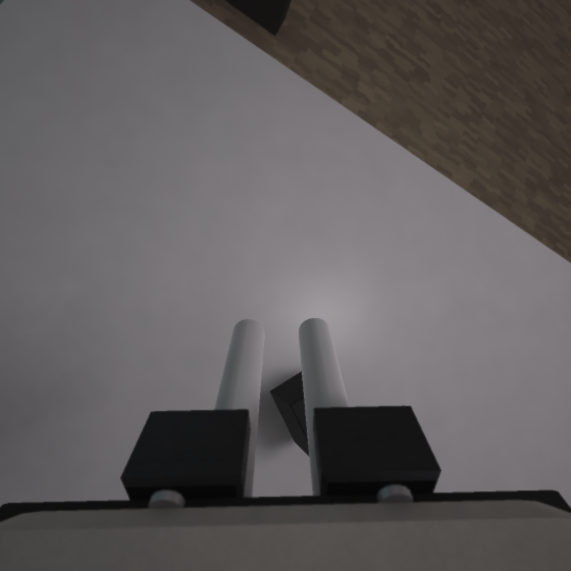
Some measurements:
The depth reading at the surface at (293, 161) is 12.3 inches.
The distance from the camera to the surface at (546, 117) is 66.2 inches.
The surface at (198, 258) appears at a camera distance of 10.5 inches.
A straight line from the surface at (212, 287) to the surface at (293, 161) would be 6.0 inches long.
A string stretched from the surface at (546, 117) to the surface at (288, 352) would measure 88.1 inches.
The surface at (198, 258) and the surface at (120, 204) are 3.0 inches apart.
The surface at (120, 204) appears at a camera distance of 10.0 inches.
